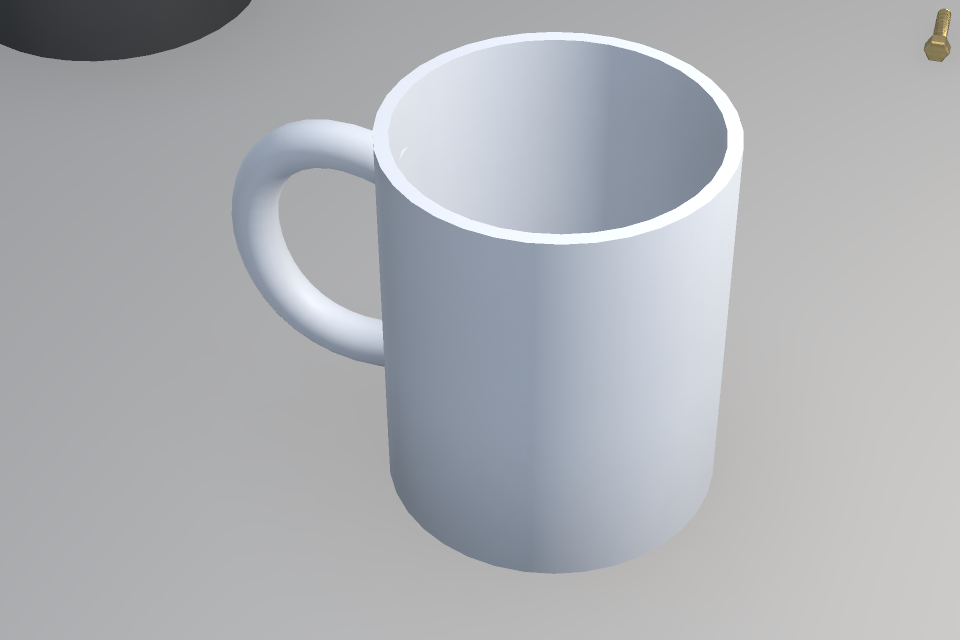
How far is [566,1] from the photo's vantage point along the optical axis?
57.9 centimetres

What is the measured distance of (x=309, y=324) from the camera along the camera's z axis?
0.429 metres

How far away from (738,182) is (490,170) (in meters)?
0.066

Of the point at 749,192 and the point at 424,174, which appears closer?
the point at 424,174

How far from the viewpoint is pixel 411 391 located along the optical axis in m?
0.394

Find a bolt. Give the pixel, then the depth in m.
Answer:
(939, 38), 0.550 m

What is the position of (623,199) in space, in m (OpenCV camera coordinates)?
(0.031, -0.026, 0.424)

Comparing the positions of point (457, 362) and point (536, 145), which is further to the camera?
point (536, 145)

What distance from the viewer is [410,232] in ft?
1.203

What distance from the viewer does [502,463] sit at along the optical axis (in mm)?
389

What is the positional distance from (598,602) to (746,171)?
0.155 m

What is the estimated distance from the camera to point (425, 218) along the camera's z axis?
0.361m

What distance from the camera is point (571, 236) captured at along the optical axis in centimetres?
35.3

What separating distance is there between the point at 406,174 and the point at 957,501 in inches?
5.37

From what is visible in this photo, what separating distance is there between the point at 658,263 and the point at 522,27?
0.222 meters

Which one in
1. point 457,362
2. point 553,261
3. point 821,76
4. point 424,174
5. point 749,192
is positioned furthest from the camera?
point 821,76

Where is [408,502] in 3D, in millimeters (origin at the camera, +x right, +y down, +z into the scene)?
(-15, 38, 418)

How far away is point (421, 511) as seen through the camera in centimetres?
41.4
